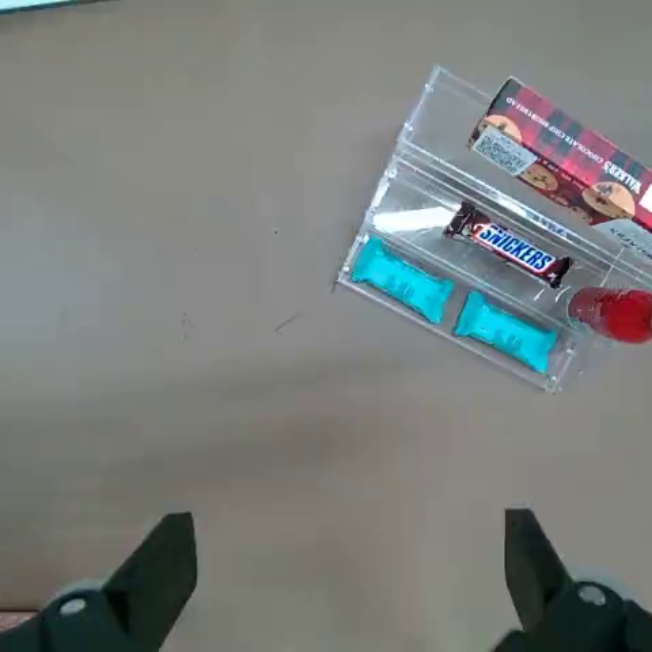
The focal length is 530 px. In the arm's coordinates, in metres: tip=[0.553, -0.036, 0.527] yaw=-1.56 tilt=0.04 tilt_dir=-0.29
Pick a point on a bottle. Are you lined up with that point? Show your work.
Bottle: at (624, 315)
Spot straight below the gripper: (373, 338)
Error right in the image ≈ 0.232 m
Error up in the image ≈ 0.036 m
Image right, in the arm's axes = (cos(yaw), sin(yaw)) = (cos(-1.56), sin(-1.56)) = (0.011, -1.000)
Image up, in the arm's axes = (-sin(yaw), cos(yaw)) = (1.000, 0.011)
Move = error right × image right + error up × image up = 0.232 × (0.011, -1.000) + 0.036 × (1.000, 0.011) = (0.039, -0.232) m
New position = tip + move = (0.553, -0.036) + (0.039, -0.232) = (0.592, -0.268) m
Distance to move = √(0.039² + (-0.232)²) = 0.235 m
Lined up (within 0.02 m)? 0.235 ≥ 0.02, so no
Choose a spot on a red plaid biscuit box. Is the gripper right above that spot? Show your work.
Red plaid biscuit box: at (524, 135)
Spot straight below the gripper: (373, 338)
Error right in the image ≈ 0.128 m
Error up in the image ≈ 0.188 m
Image right, in the arm's axes = (cos(yaw), sin(yaw)) = (cos(-1.56), sin(-1.56)) = (0.011, -1.000)
Image up, in the arm's axes = (-sin(yaw), cos(yaw)) = (1.000, 0.011)
Move = error right × image right + error up × image up = 0.128 × (0.011, -1.000) + 0.188 × (1.000, 0.011) = (0.189, -0.126) m
New position = tip + move = (0.553, -0.036) + (0.189, -0.126) = (0.742, -0.162) m
Distance to move = √(0.189² + (-0.126)²) = 0.227 m
Lined up (within 0.02 m)? 0.227 ≥ 0.02, so no
